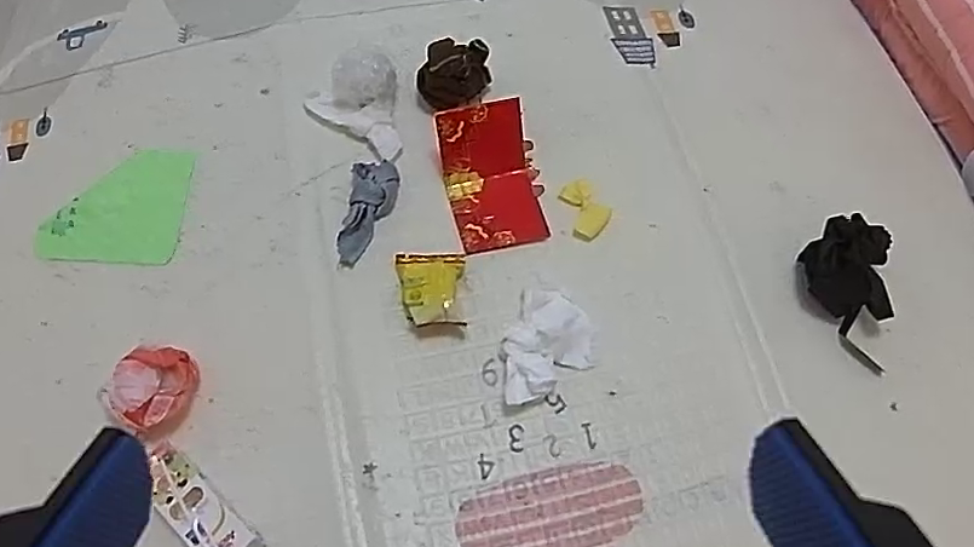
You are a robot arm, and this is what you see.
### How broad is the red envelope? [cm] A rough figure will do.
Maybe 9 cm.

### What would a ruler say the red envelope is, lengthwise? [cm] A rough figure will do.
I'd put the red envelope at 14 cm.

